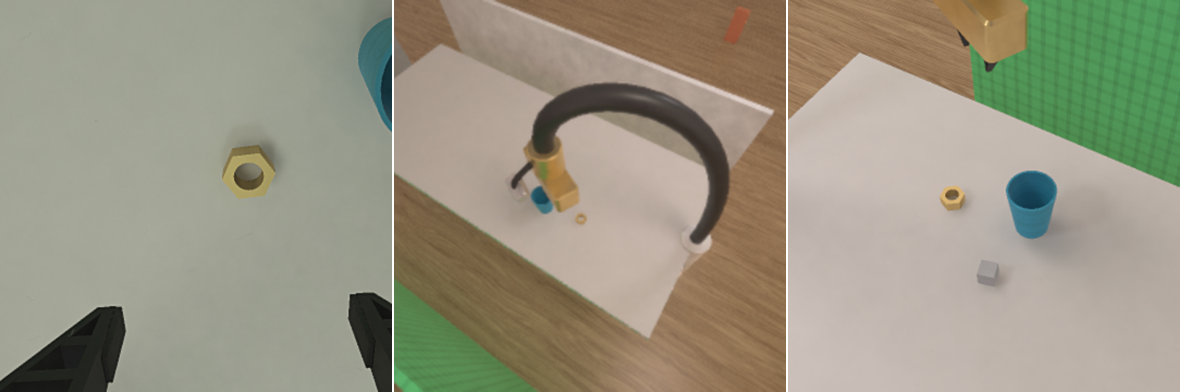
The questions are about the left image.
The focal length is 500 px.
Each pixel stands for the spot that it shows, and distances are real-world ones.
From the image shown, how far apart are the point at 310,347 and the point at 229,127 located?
0.688 ft

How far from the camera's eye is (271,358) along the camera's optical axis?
1.412 ft

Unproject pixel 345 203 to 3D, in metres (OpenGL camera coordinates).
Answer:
(0.111, -0.005, -0.362)

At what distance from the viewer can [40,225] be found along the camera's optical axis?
1.268 feet

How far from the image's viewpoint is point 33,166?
366 mm

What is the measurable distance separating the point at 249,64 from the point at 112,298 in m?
0.218

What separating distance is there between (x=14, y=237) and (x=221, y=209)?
160 mm

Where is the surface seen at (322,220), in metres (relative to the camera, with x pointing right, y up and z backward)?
(0.095, -0.019, -0.369)

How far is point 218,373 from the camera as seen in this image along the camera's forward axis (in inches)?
17.35

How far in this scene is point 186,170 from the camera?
35.9cm

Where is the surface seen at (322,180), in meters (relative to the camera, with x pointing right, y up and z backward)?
(0.092, 0.012, -0.355)

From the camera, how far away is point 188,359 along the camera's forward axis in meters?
0.436

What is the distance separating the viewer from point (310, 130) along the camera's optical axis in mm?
340

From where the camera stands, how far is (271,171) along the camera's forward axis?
1.105 feet

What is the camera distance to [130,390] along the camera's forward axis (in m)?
0.455
